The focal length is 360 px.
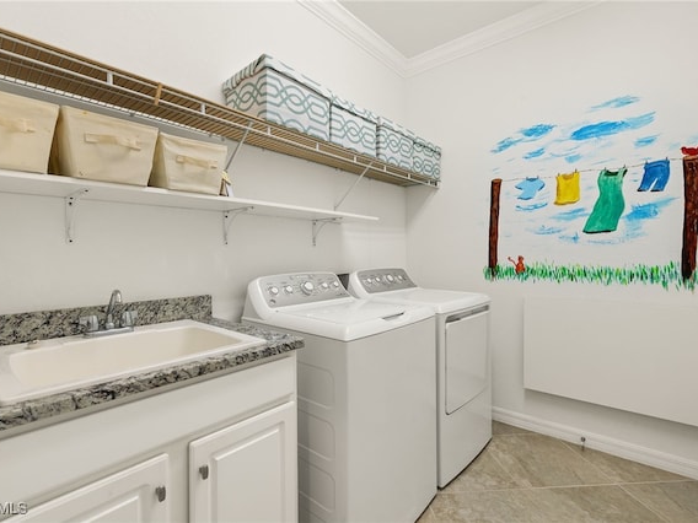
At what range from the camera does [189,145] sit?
129 cm

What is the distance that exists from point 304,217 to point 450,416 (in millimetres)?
1370

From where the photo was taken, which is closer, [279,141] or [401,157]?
[279,141]

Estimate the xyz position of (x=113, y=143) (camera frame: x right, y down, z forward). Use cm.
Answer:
(-72, -36, 108)

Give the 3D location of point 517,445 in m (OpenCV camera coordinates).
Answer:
(1.08, 1.18, 2.35)

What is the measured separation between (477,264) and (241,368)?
6.95 ft

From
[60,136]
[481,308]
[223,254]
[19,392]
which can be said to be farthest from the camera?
[481,308]

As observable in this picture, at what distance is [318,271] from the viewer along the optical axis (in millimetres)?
2190

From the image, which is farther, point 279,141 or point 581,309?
point 581,309

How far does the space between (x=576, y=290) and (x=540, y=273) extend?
9.1 inches

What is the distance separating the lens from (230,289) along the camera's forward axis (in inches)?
70.9

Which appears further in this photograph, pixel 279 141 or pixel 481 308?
pixel 481 308

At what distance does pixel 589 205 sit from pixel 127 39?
260 cm

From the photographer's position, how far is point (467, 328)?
2022 millimetres

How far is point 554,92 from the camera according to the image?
2.44 metres

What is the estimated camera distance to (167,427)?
0.91 meters

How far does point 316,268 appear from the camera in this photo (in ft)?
7.54

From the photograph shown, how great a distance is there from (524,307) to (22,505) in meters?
2.60

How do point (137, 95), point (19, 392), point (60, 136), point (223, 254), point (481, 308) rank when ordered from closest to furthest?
point (19, 392)
point (60, 136)
point (137, 95)
point (223, 254)
point (481, 308)

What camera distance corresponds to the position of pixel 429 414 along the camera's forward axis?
1.75 meters

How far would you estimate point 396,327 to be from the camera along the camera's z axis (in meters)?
1.53

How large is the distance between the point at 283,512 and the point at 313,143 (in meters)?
1.63

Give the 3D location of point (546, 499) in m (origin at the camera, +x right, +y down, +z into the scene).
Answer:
(0.98, 1.19, 1.83)
